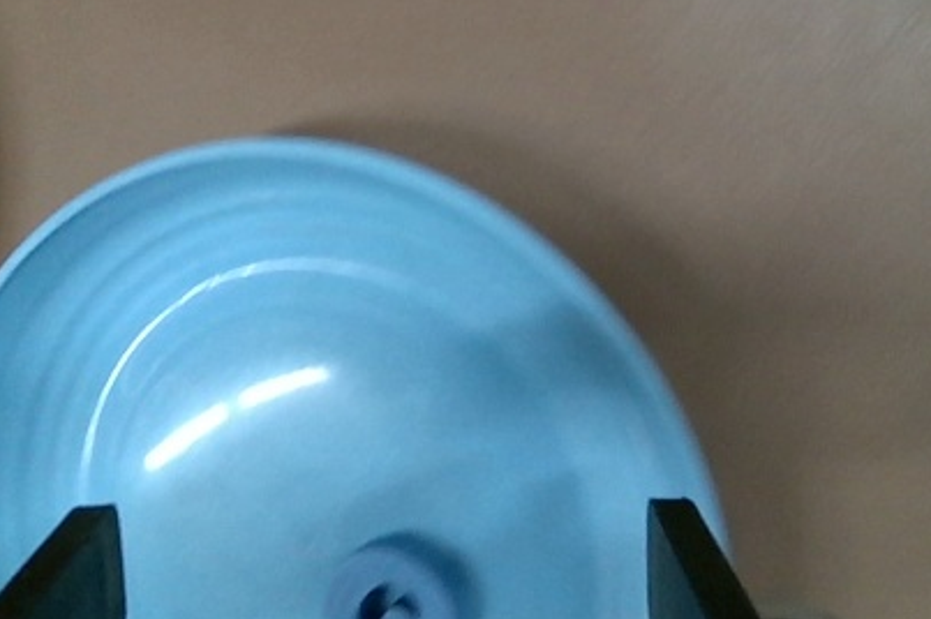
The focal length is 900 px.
How far ahead of your fingertips is the blue plate at (x=377, y=437), counting only the way the gripper faces, in millimeters? Reply in plain English. Answer: To be level with the blue plate at (x=377, y=437), the gripper must still advance 49 mm.
Work out how far left or right the blue plate at (x=377, y=437) is from the claw. Report lengths in millimeters. Reply in plain English. Answer: To be in line with the blue plate at (x=377, y=437), the fingertips should slide 5 mm to the left.
